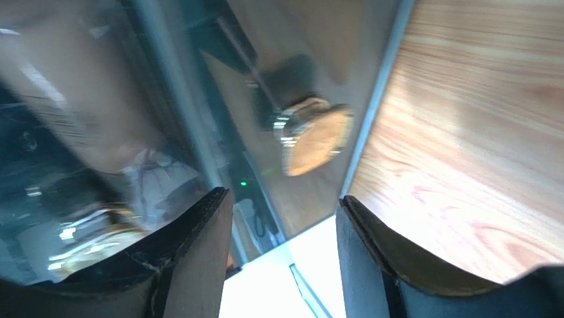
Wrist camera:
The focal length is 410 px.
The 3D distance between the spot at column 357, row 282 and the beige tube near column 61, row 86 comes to 8.5 cm.
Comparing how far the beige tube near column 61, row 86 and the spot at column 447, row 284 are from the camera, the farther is the beige tube near column 61, row 86.
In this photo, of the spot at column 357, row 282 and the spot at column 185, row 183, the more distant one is the spot at column 185, row 183.
